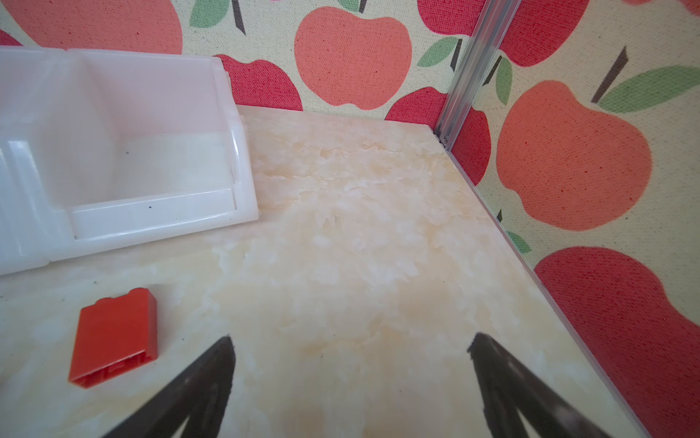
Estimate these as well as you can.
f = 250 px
lens-to-spot at 245,315 distance ... 170 millimeters
closer to viewer the spot at 455,135 vs the spot at 276,20 ... the spot at 276,20
distance camera to the spot at 539,189 ... 310 millimeters
